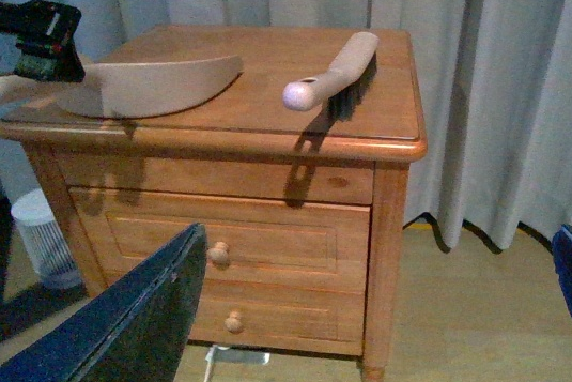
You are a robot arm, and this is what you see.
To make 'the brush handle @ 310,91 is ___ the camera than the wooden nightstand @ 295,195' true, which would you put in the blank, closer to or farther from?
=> closer to
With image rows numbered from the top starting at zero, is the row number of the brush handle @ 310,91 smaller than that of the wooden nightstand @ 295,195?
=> yes
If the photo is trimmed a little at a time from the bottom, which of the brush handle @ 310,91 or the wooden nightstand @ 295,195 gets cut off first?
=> the wooden nightstand
